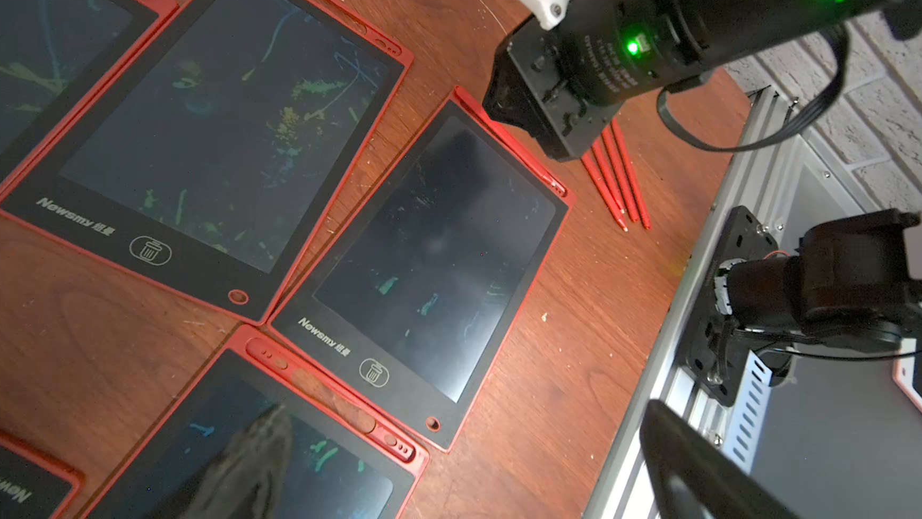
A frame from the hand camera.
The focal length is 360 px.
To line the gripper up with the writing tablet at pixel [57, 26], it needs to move 0.25 m left.
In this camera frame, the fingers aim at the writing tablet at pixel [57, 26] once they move up.
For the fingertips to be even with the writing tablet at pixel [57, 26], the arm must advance 0.17 m.
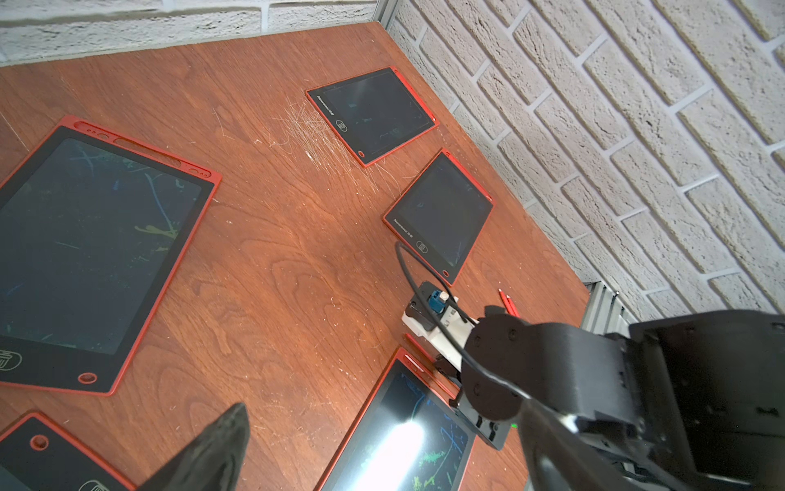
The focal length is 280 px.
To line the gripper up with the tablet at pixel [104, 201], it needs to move 0.27 m left.
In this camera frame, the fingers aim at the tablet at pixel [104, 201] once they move up.
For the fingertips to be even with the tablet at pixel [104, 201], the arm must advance 0.19 m.
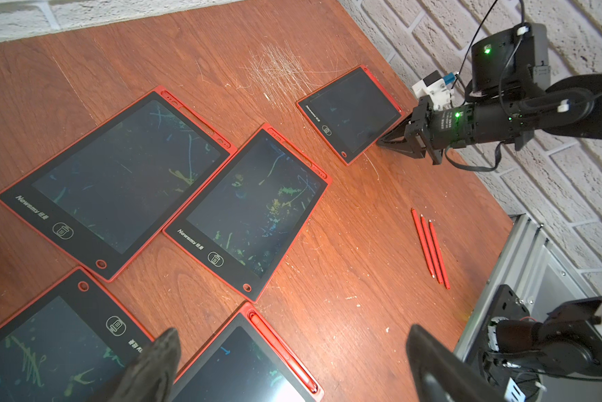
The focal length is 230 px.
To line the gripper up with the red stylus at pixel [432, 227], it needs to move 0.25 m right.
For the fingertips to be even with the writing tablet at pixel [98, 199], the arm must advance 0.18 m.
